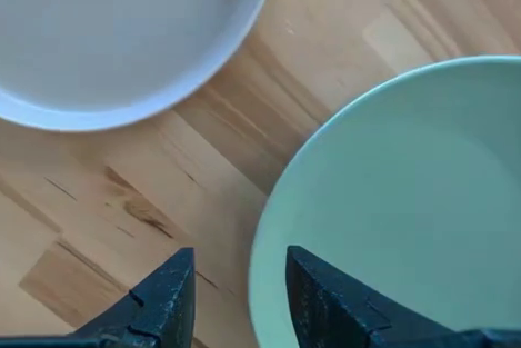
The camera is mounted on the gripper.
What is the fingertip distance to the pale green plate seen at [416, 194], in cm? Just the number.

12.9

